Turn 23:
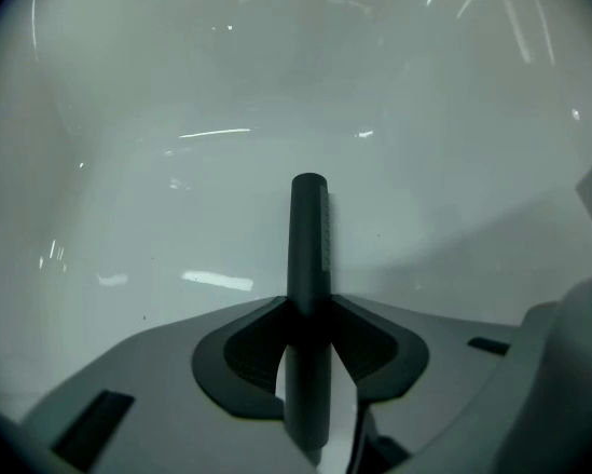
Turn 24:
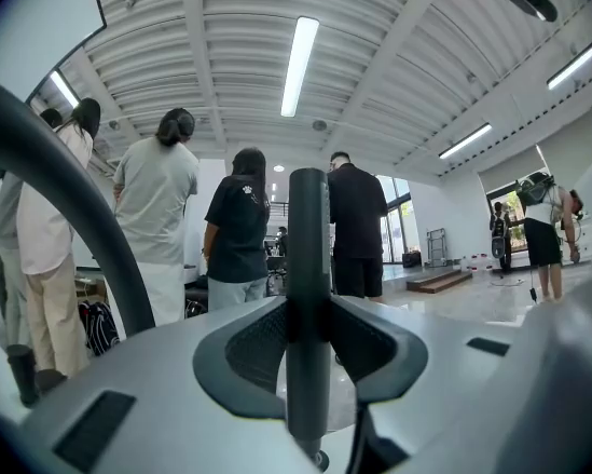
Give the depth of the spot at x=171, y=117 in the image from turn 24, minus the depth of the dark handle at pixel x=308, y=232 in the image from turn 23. 44.4 cm.
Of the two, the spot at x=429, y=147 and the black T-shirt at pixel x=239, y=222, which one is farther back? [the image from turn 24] The spot at x=429, y=147.
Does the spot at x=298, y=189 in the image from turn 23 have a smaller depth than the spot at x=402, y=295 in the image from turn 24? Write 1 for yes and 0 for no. 1
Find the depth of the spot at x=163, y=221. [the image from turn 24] 56.5 cm.
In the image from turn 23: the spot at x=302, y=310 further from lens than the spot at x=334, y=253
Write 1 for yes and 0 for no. 0
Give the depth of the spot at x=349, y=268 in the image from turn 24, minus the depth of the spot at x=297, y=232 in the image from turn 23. 93.5 cm.
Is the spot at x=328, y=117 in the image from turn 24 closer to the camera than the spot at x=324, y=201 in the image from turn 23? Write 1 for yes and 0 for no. 0
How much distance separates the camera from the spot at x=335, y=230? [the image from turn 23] 12.4 cm.
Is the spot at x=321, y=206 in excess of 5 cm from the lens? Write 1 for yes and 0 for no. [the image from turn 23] 1
